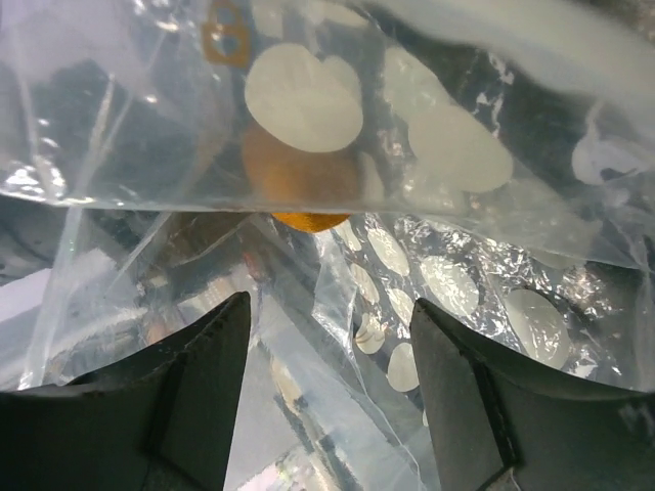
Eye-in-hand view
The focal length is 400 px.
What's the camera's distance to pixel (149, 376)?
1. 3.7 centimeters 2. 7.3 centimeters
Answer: 2. 7.3 centimeters
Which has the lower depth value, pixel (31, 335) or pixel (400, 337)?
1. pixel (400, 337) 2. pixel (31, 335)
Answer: 1. pixel (400, 337)
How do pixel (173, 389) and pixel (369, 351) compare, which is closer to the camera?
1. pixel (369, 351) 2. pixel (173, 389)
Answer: 2. pixel (173, 389)
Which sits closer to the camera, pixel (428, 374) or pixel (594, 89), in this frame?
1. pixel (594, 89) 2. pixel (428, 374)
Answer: 1. pixel (594, 89)
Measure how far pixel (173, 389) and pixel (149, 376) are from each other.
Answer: 0.6 centimeters
